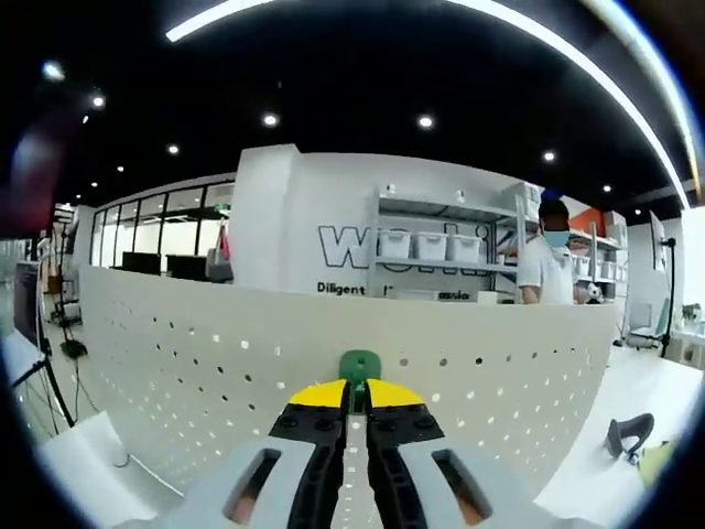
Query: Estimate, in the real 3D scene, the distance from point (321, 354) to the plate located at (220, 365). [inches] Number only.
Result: 3.2
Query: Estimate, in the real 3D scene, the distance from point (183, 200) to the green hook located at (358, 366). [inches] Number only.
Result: 178.4
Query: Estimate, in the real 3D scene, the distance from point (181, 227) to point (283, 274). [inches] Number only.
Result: 97.6
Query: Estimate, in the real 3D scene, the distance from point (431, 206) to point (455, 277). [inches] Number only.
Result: 33.8
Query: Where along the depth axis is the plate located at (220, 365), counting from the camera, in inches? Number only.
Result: 5.6
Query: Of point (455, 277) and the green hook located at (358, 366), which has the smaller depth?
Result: green hook located at (358, 366)
